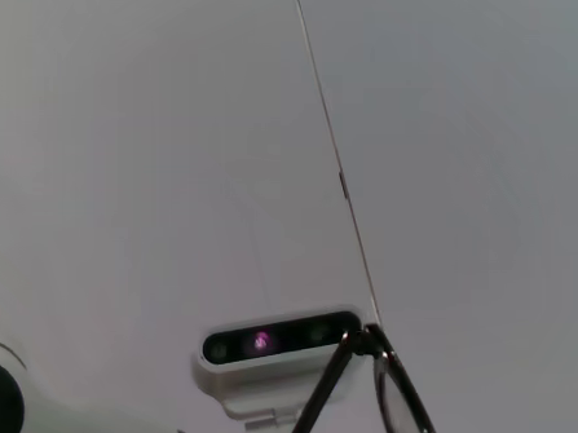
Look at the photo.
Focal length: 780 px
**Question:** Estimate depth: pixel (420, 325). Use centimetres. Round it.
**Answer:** About 77 centimetres from the camera.

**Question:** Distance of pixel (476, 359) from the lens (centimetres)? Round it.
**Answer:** Somewhere near 78 centimetres.

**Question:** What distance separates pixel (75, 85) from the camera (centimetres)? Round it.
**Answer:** 75 centimetres or so.

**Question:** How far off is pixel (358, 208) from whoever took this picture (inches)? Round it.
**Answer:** About 30 inches.

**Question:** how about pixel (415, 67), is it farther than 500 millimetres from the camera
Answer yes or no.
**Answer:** yes

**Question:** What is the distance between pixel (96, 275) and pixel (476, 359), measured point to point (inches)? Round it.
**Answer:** My estimate is 15 inches.

